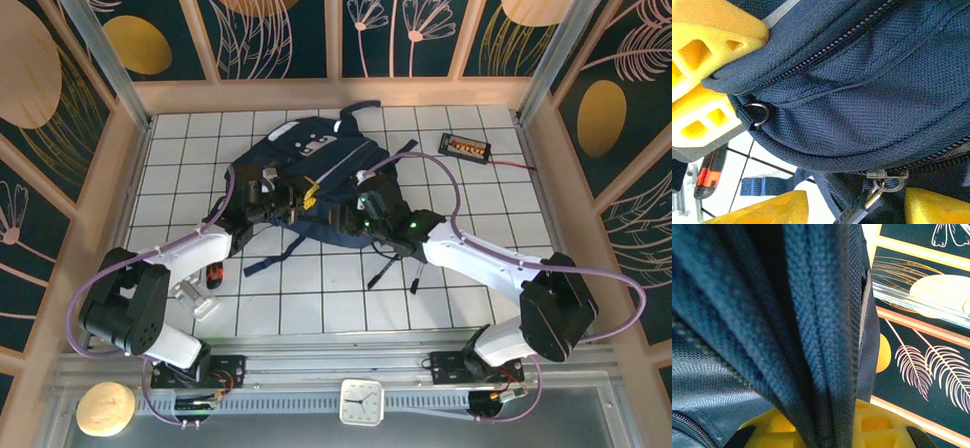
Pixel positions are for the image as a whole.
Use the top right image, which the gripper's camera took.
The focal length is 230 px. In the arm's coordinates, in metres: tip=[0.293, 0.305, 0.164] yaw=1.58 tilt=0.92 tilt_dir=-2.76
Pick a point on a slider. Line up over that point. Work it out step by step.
Slider: at (887, 176)
Where the gripper would land: (854, 201)
Gap right in the picture ≈ 0.018 m
Gap up in the picture ≈ 0.008 m
Picture right, in the arm's axes = (cos(yaw), sin(yaw)) = (cos(1.58), sin(1.58)) = (-0.009, 1.000)
Picture up, in the arm's axes = (-sin(yaw), cos(yaw)) = (-1.000, -0.009)
Move = gap right · picture right + gap up · picture up = 0.018 · (-0.009, 1.000) + 0.008 · (-1.000, -0.009) = (-0.008, 0.018) m
New position = tip + move = (0.293, 0.305) + (-0.008, 0.018) = (0.285, 0.323) m
Length of the move = √((-0.008)² + 0.018²) = 0.01970 m
Lined up before moving (within 0.02 m)? 0.01970 < 0.02, so yes
